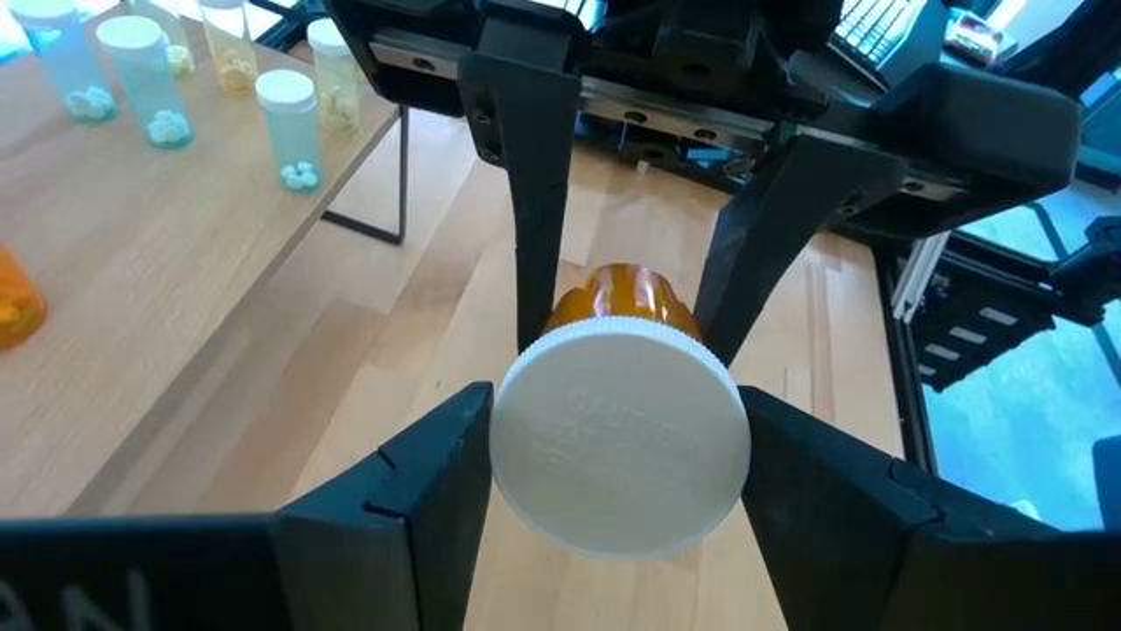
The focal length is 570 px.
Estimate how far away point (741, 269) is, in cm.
14.8
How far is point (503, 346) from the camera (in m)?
0.47
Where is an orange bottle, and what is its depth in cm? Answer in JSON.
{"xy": [21, 298], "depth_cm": 23.5}
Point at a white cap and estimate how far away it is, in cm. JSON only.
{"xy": [620, 432], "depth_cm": 9.3}
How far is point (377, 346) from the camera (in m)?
0.44
